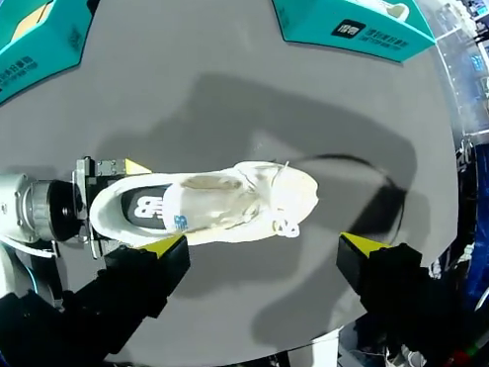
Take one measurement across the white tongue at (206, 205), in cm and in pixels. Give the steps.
Real size: about 5.3 cm
Endpoints: (204, 178), (208, 227)
Apparent size = sqrt((208 - 204)^2 + (227 - 178)^2) = 49 px
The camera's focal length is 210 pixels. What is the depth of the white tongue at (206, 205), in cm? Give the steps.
Distance = focal length * real size / apparent size = 210 * 5.3 / 49 = 22.7 cm
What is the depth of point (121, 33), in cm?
26.7
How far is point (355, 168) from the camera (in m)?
0.364
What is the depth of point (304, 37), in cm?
33.8
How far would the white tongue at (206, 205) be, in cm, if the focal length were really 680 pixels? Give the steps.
Distance = focal length * real size / apparent size = 680 * 5.3 / 49 = 73.6 cm
